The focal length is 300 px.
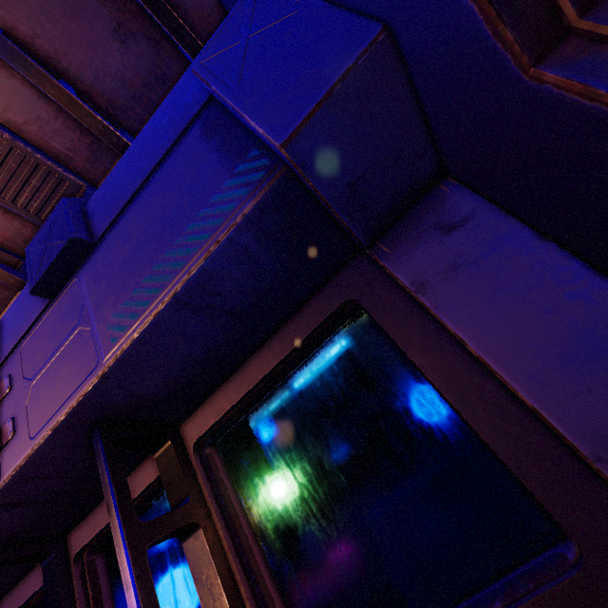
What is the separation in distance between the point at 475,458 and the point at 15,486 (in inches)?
84.1

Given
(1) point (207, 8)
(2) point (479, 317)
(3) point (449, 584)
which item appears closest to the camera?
(2) point (479, 317)

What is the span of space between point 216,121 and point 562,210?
132 centimetres

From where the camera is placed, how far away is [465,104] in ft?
2.68

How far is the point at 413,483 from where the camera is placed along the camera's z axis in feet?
4.17

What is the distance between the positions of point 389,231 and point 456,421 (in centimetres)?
83

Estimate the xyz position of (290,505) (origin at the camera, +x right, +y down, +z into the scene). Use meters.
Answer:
(-0.07, 0.99, 1.49)

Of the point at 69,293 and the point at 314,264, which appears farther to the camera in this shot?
the point at 69,293

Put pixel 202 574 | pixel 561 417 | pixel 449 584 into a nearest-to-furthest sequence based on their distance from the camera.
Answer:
pixel 561 417
pixel 449 584
pixel 202 574

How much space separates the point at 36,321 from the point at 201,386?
101cm

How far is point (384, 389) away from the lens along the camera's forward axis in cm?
141

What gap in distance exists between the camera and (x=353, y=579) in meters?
1.29

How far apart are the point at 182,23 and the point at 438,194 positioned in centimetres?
159

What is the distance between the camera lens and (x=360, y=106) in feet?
3.01

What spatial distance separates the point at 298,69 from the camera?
3.10ft

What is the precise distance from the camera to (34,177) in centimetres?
184

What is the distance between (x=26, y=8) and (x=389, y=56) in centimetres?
193

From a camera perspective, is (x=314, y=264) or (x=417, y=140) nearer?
(x=417, y=140)

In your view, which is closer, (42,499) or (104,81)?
(42,499)

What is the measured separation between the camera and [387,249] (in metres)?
1.25

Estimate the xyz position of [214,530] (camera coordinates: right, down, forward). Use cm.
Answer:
(-43, 108, 144)

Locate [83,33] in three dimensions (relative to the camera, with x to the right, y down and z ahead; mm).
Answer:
(-1188, -1454, 1636)

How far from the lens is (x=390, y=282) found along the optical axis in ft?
4.38
